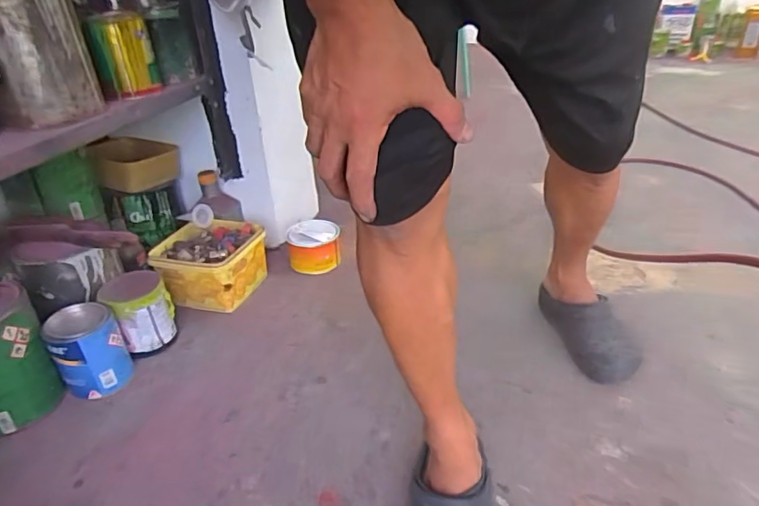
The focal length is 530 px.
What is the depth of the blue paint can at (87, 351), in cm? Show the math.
Edge pixels: (70, 305), (107, 396)
Actual size ≈ 17.1 cm
Size in the image = √((107 - 70)² + (396 - 305)²) = 98 px
Depth = focal length × actual size / size in the image = 530 × 17.1 / 98 = 92.5 cm
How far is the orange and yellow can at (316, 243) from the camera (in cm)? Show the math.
Edge pixels: (313, 218), (313, 275)
Actual size ≈ 13.4 cm
Size in the image = 275 - 218 = 57 px
Depth = focal length × actual size / size in the image = 530 × 13.4 / 57 = 124.6 cm
